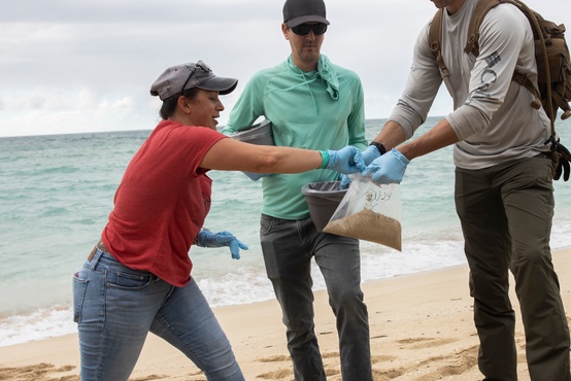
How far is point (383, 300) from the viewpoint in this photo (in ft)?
24.5

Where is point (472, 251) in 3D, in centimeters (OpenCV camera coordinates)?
(90, 29, 366)

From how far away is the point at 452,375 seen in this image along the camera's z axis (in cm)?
442

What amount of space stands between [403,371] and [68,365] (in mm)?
2837

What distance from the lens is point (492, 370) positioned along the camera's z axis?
3.65 m

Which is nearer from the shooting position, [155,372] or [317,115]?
[317,115]

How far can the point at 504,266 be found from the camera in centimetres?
363

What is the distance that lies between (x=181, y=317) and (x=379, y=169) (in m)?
1.04

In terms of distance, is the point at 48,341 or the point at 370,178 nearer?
the point at 370,178

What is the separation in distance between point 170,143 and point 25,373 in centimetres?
362

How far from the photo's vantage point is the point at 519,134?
11.0 ft

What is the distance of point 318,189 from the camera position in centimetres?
360

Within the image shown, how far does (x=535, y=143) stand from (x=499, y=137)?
161 millimetres

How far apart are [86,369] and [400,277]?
6002 mm

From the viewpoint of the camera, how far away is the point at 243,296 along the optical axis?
856 cm

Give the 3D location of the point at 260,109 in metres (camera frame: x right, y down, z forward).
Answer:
(-0.12, -0.41, 3.94)

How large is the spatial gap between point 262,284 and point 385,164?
5.97 meters

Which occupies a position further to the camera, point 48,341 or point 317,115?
point 48,341

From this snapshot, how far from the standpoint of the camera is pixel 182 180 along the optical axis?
120 inches

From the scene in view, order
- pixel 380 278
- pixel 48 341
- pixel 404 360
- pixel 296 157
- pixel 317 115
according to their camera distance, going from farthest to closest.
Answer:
pixel 380 278
pixel 48 341
pixel 404 360
pixel 317 115
pixel 296 157

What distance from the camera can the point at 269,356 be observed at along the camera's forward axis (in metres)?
5.57

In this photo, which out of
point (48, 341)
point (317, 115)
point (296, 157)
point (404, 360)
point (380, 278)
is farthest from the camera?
point (380, 278)

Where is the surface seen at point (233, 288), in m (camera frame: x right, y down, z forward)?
(-0.58, 1.12, 8.86)
